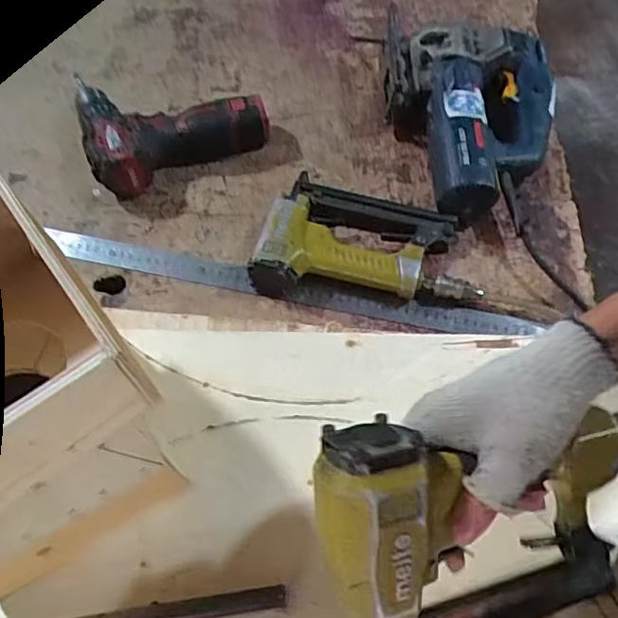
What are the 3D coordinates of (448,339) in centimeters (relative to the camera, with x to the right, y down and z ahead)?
(13.1, 2.9, 57.1)

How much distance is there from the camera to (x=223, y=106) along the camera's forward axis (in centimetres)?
68.9

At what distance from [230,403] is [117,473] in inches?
5.51

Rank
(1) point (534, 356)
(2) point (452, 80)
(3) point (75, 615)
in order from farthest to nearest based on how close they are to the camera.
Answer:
(2) point (452, 80), (3) point (75, 615), (1) point (534, 356)

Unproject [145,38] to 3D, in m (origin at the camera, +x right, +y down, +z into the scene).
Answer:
(-0.223, -0.369, 0.831)

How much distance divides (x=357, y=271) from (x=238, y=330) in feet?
0.447

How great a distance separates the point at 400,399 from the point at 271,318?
15.4 centimetres

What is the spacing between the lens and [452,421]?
0.368m

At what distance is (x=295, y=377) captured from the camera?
561mm

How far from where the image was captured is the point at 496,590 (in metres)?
0.401

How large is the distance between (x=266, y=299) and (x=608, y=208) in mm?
1247

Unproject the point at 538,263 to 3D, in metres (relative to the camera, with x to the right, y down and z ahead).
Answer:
(0.244, -0.049, 0.645)

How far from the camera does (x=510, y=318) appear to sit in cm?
61.2

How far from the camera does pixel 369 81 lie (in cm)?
77.3

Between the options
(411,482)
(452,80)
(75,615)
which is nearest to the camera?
(411,482)

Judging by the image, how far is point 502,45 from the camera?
69.1cm

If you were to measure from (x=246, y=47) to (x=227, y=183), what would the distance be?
237 mm

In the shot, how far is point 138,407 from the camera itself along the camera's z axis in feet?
1.446

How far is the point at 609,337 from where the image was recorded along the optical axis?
14.20 inches

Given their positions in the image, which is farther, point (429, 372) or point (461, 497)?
point (429, 372)

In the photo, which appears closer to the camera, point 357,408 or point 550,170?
point 357,408

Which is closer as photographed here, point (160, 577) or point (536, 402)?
point (536, 402)

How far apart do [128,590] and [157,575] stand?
2.4 cm
